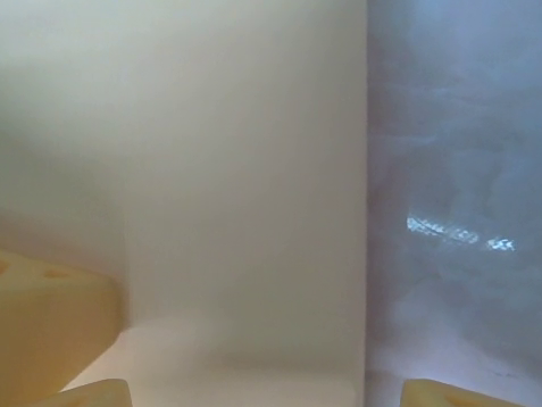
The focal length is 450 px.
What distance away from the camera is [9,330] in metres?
0.087

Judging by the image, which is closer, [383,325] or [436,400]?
[436,400]

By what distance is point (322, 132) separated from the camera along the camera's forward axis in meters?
0.126

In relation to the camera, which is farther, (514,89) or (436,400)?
(514,89)

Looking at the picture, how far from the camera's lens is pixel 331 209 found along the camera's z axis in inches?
4.95

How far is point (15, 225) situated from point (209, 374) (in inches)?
2.75

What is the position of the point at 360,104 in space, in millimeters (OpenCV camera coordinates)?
(25, -28, 128)

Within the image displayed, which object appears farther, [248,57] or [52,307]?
[248,57]

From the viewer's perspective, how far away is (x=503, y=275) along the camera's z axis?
0.108m

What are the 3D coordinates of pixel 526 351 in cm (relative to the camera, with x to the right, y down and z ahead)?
(6.1, 3.5, 10.5)

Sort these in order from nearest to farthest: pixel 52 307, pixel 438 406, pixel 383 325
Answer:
pixel 438 406 < pixel 52 307 < pixel 383 325

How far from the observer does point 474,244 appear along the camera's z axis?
11.2 centimetres

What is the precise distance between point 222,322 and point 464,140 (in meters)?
0.082

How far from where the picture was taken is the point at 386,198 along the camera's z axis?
0.124 meters

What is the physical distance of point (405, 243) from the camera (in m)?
0.121

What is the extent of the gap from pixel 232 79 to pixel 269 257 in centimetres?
5.1

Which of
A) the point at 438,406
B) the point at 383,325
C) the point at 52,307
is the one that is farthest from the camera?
the point at 383,325

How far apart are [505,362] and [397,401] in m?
0.030

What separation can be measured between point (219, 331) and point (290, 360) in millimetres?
22

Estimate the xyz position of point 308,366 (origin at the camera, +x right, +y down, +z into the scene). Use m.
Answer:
(0.011, 0.047, 0.126)

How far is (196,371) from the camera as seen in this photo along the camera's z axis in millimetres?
130

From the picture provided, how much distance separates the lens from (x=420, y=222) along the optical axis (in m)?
0.119

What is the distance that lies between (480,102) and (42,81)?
0.116 m
